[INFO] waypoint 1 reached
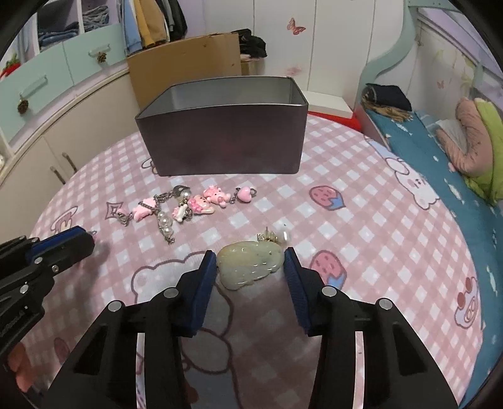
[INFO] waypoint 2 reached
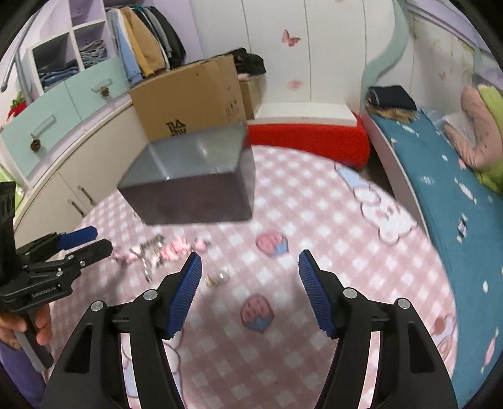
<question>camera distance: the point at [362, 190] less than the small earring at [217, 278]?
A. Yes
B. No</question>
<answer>B</answer>
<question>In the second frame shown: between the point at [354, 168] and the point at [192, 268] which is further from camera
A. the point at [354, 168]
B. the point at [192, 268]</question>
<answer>A</answer>
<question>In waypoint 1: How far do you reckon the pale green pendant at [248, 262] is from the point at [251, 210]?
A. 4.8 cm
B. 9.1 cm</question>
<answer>A</answer>
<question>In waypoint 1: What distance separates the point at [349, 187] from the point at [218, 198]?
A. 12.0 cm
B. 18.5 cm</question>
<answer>A</answer>
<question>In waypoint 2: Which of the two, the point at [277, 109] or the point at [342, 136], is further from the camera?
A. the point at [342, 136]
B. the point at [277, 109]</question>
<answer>B</answer>
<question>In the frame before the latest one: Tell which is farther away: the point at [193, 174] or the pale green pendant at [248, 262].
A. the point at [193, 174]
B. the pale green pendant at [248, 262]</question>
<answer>A</answer>
